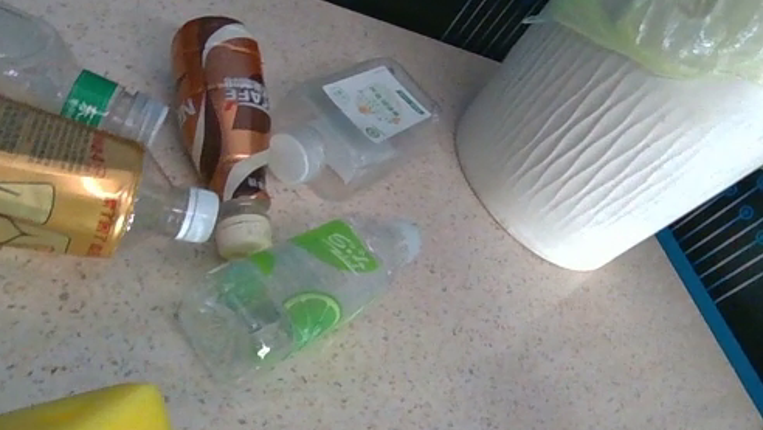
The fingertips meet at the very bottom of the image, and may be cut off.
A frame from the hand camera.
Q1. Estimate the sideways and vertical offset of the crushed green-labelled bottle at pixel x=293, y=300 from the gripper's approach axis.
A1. Left: 9cm and down: 12cm.

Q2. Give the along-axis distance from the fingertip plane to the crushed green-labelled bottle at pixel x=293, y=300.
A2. About 19cm.

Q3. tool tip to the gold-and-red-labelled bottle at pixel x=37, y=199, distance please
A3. About 26cm.

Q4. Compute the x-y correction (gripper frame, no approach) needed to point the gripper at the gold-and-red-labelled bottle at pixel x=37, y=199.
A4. Left: 19cm and down: 5cm.

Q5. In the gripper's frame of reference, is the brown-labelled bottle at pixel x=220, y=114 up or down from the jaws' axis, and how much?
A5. Down: 5cm.

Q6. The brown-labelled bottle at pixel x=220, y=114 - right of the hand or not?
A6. No.

